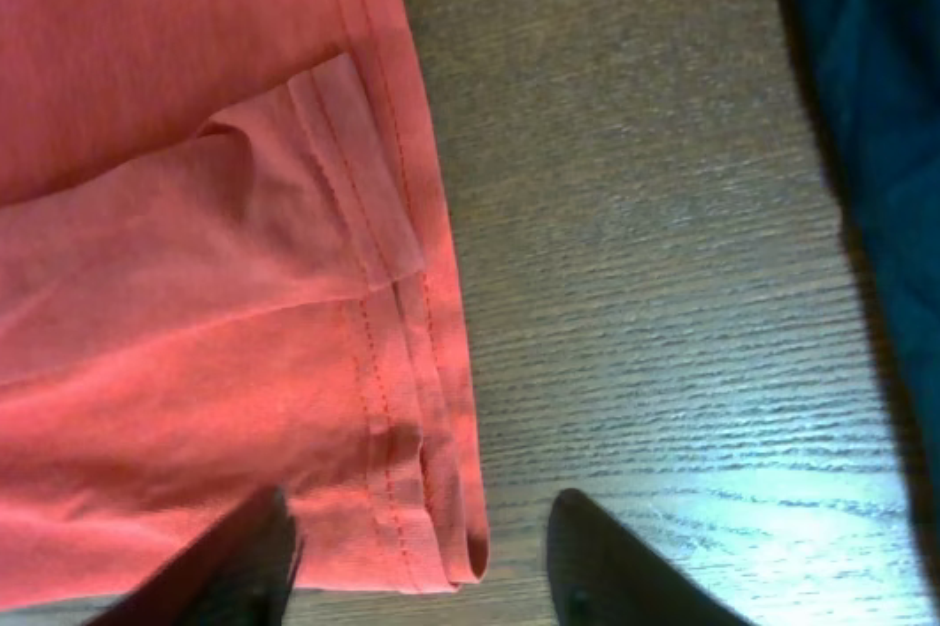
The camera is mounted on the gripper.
Prompt: fingertips—the dark garment at pixel column 896, row 43 distance? Reply in plain English.
Response: That's about 5.2 inches.

